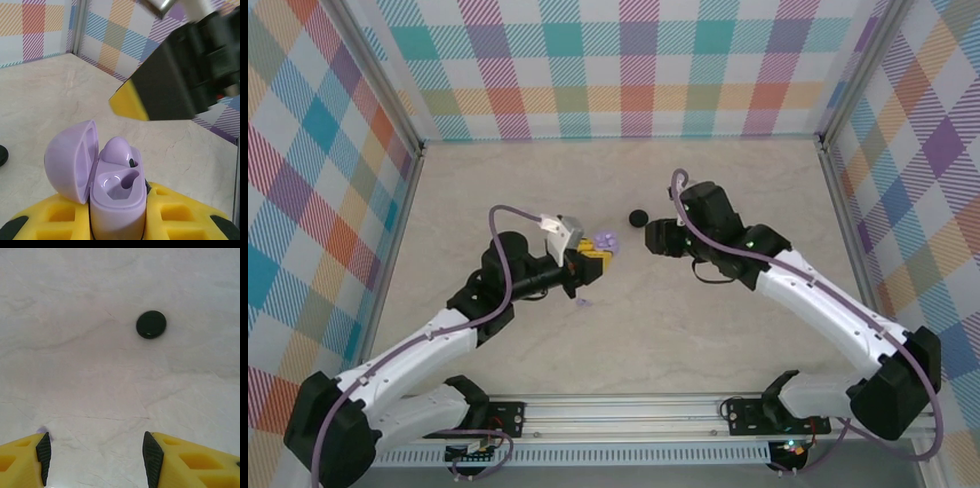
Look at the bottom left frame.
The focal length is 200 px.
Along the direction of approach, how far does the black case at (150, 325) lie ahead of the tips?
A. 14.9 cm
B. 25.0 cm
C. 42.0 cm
B. 25.0 cm
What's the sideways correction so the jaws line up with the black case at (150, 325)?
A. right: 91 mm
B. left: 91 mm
A. right: 91 mm
